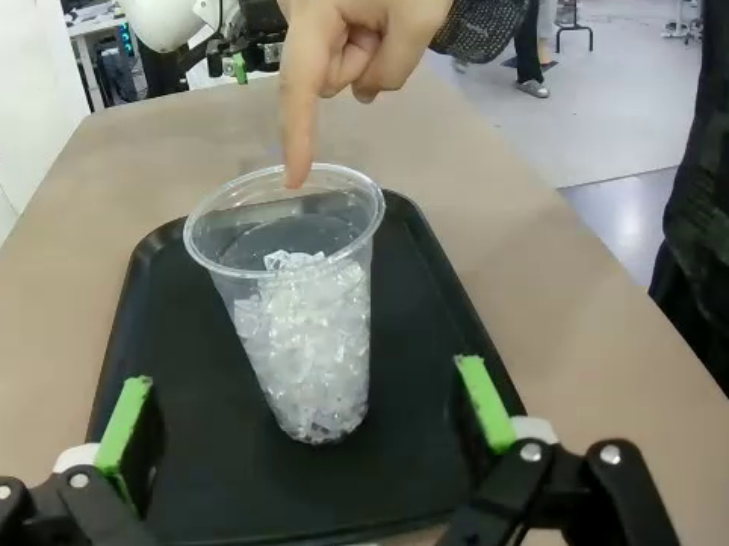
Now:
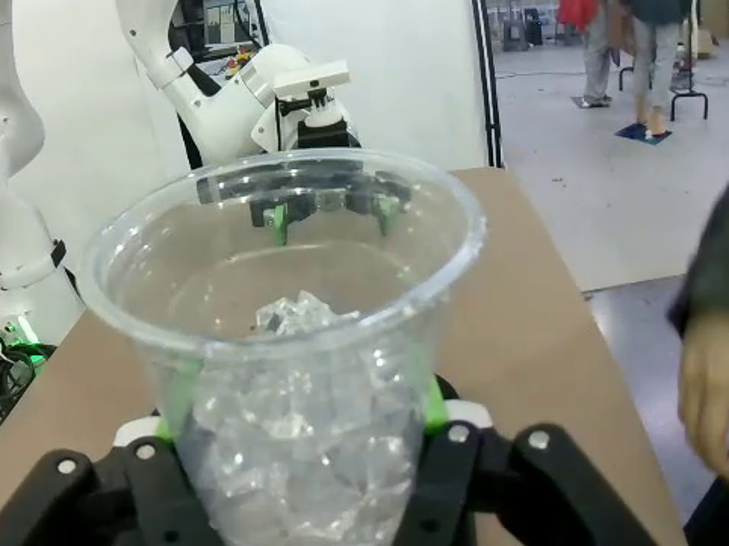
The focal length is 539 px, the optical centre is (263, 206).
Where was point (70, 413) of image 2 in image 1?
[40, 277]
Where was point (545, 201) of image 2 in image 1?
hidden
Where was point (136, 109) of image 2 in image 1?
[39, 42]
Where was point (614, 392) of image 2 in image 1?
[550, 200]
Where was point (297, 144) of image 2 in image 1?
[239, 12]
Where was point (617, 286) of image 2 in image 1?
hidden
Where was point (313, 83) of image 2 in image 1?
out of view
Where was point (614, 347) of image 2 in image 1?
hidden
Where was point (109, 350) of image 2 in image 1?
[67, 221]
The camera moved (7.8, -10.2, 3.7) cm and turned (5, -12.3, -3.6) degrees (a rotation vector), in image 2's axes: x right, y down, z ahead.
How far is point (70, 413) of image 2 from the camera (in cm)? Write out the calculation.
Same point in image 1: (40, 277)
Lens distortion: too large to triangulate
Depth: about 48.6 cm
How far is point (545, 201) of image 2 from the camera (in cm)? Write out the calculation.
Same point in image 1: hidden, so can't triangulate
Depth: about 243.6 cm
